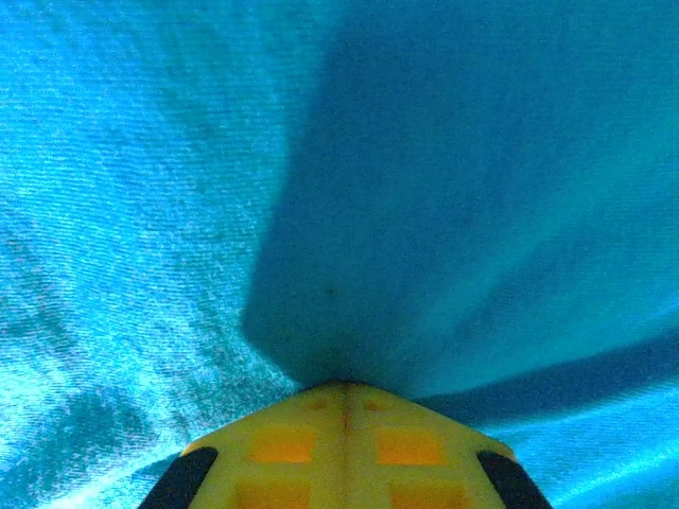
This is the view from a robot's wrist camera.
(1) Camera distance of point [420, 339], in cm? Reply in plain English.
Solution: The depth of point [420, 339] is 8.1 centimetres.
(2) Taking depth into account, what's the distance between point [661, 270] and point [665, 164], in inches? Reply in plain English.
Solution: The Euclidean distance from point [661, 270] to point [665, 164] measures 0.8 inches.
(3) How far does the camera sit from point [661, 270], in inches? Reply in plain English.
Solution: Seen from the camera, point [661, 270] lies at a depth of 3.0 inches.
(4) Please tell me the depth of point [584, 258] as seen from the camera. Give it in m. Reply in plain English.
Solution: The z-distance from the camera to point [584, 258] is 0.075 metres.
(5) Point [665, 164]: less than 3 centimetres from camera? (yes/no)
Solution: no
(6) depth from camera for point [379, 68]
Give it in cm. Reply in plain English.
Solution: The range from the camera to point [379, 68] is 6.2 centimetres.
